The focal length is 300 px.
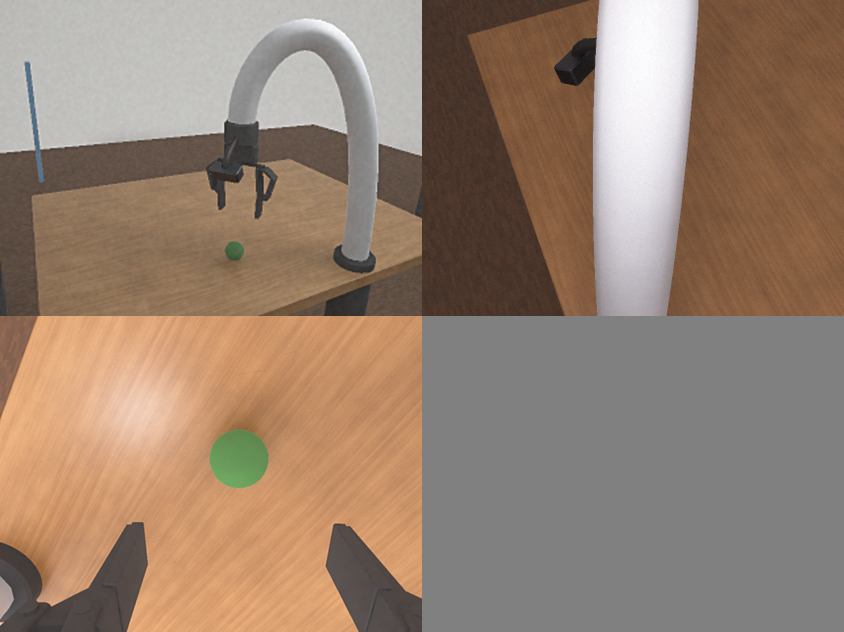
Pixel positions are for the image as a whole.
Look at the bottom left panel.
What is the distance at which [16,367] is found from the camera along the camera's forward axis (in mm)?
1132

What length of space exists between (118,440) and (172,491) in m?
0.061

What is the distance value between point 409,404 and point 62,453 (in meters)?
0.270

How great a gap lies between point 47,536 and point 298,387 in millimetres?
257

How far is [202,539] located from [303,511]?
0.303ft

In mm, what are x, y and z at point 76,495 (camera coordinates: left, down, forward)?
(117, 19, 259)

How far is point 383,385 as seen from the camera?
211 mm

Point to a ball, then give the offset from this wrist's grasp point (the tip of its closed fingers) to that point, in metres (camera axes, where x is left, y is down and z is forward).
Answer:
(238, 458), offset (-0.007, -0.041, 0.064)

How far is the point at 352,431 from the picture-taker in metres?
0.225

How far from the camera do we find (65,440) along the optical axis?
238 millimetres

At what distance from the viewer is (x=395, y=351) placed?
20.2cm

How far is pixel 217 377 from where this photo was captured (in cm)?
21.4

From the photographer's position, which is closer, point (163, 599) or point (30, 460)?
point (30, 460)

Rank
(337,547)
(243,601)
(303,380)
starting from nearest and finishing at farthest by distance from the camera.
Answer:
(337,547)
(303,380)
(243,601)

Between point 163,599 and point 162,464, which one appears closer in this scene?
point 162,464

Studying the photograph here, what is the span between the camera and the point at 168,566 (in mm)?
286

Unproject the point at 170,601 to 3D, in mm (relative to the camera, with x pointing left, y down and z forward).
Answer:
(42, 131, 304)

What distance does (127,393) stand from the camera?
22.2 centimetres
